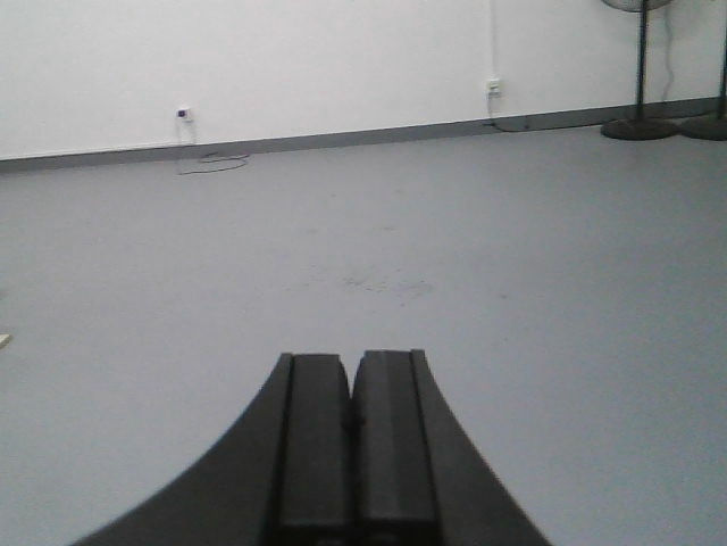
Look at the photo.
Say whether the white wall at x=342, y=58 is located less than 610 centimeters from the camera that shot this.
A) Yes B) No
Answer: A
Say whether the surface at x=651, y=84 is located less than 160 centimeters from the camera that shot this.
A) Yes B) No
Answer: B
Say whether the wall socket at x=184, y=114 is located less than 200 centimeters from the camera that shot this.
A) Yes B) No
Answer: B
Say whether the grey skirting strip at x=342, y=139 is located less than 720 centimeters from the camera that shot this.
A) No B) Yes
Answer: B
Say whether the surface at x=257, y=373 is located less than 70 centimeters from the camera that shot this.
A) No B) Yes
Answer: A
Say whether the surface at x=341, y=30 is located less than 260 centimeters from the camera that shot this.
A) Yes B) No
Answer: B
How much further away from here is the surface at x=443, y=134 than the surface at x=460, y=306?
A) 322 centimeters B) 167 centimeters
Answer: B
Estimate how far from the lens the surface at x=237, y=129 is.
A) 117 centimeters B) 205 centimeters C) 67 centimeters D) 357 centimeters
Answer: D
